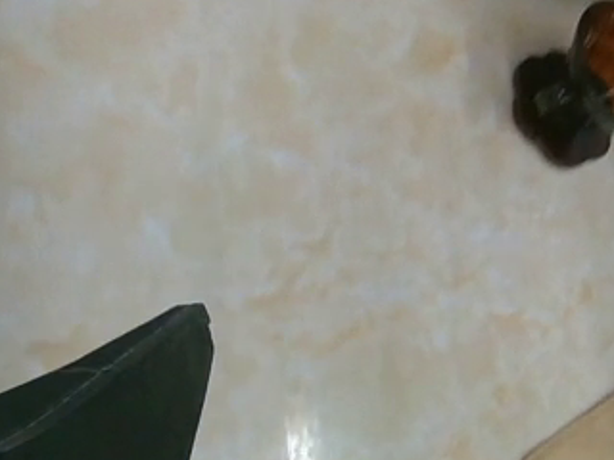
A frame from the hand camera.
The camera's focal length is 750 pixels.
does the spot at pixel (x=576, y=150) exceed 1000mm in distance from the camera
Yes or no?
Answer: No
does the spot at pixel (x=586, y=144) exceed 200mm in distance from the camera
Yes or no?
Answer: Yes
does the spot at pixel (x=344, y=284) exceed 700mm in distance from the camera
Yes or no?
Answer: No
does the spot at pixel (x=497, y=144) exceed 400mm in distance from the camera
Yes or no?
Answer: Yes
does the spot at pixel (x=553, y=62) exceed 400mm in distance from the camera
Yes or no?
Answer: Yes
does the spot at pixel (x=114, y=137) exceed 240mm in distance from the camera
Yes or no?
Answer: Yes
